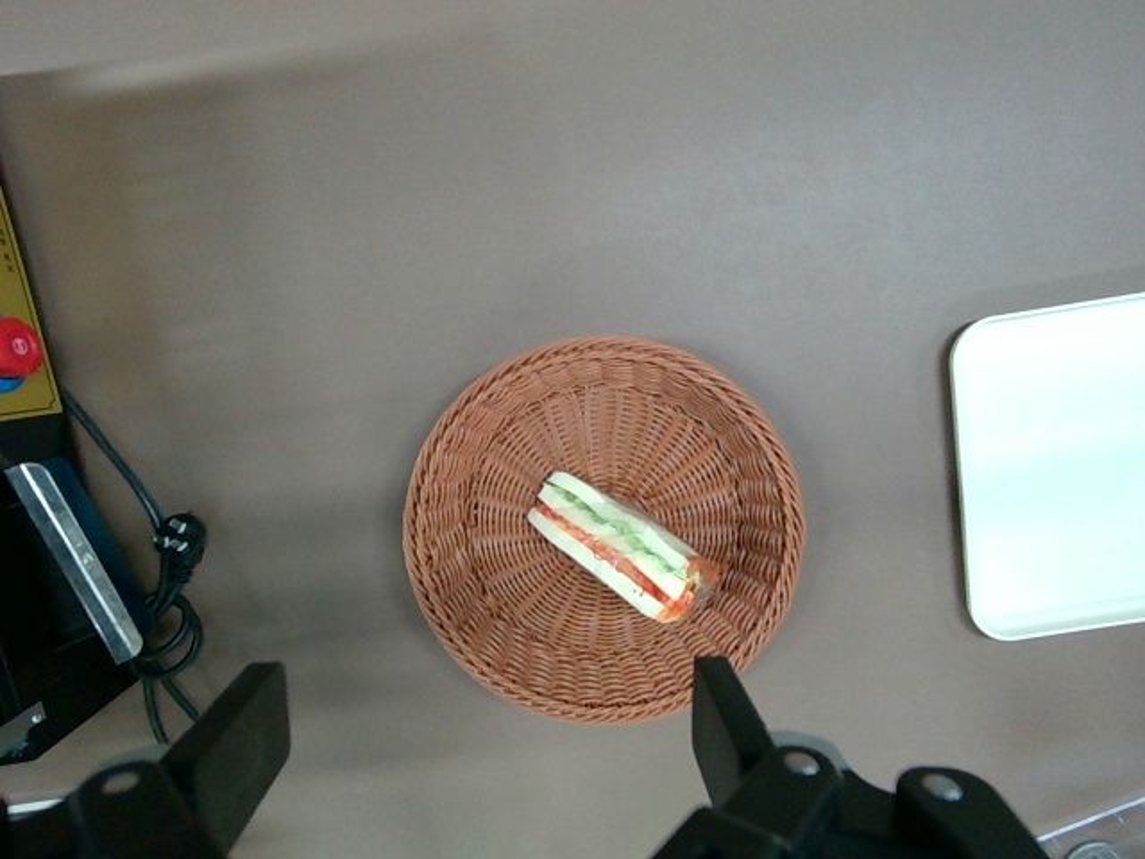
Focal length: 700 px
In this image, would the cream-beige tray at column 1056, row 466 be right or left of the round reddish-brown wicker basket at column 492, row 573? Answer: right
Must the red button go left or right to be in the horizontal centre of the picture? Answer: right
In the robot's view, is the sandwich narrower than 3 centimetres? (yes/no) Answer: no
